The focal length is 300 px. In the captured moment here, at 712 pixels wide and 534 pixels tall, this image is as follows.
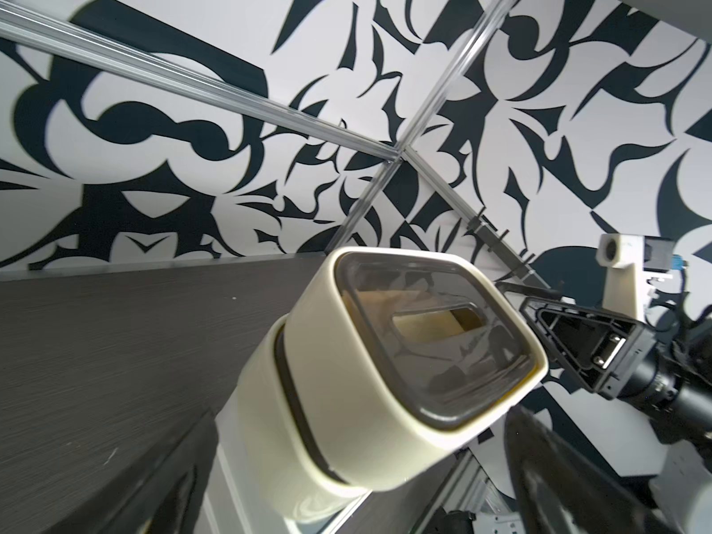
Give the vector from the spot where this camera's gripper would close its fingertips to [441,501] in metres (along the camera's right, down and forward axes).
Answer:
(0.200, 0.463, 0.619)

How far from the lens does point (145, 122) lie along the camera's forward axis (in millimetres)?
485

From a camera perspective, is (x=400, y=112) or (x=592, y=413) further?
(x=400, y=112)

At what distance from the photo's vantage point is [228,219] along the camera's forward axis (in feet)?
2.457

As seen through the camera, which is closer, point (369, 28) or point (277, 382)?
point (277, 382)

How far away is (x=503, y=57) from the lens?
0.750m

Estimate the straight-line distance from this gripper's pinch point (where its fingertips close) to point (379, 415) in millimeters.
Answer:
48

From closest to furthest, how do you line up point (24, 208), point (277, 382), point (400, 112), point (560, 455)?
point (560, 455)
point (277, 382)
point (24, 208)
point (400, 112)

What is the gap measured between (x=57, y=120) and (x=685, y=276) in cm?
109.5

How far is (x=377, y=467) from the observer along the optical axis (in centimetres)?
14.9

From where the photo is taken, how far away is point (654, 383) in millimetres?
276

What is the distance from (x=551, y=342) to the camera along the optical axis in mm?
273

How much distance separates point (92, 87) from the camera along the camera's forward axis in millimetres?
413

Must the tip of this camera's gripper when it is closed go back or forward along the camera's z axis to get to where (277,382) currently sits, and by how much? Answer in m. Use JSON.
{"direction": "forward", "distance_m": 0.088}

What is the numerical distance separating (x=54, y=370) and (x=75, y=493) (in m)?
0.177

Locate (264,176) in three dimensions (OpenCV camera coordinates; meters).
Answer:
(-0.224, -0.207, 0.719)

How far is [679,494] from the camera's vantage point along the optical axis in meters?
0.406

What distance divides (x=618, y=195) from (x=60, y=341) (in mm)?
1088

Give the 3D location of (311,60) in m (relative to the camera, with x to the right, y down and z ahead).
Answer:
(-0.087, -0.380, 0.571)

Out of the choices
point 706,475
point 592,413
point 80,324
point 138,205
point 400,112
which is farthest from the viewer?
point 400,112

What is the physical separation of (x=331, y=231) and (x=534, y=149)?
0.654m

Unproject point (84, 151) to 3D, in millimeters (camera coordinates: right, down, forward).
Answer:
(-432, -172, 464)

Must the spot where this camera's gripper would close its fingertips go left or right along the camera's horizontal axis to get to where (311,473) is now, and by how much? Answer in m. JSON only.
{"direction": "left", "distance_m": 0.023}

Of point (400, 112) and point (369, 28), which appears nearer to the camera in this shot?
point (369, 28)

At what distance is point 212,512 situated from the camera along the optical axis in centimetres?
27.4

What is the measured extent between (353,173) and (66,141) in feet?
2.131

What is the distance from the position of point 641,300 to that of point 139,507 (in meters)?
0.374
